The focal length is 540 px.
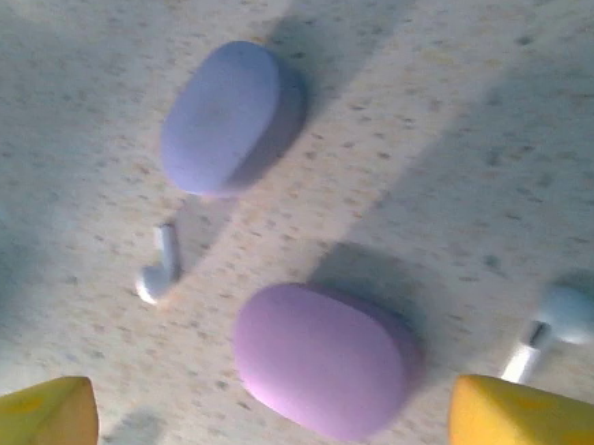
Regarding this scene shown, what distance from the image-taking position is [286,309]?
0.547ft

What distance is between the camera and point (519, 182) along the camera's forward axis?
162mm

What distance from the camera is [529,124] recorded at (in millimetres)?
162

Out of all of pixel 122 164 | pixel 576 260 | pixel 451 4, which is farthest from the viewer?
pixel 122 164

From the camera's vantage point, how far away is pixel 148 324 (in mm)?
229

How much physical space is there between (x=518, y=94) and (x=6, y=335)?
0.879 ft

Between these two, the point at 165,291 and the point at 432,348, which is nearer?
the point at 432,348

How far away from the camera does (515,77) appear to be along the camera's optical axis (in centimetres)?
16.5

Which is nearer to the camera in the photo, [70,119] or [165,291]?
[165,291]

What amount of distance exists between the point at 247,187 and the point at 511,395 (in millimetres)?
135

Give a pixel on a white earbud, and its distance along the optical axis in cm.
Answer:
[157,265], 22.1 cm

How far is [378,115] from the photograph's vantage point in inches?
7.26

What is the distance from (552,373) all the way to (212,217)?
130 millimetres

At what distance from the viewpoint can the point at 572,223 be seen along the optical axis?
15.5 centimetres

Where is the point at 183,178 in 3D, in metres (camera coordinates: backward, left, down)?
(-0.192, 0.041, -0.016)

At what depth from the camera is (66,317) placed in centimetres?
25.4

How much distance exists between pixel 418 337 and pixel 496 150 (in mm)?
63

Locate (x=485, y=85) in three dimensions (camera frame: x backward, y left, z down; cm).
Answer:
(-16.8, -5.8, -4.3)
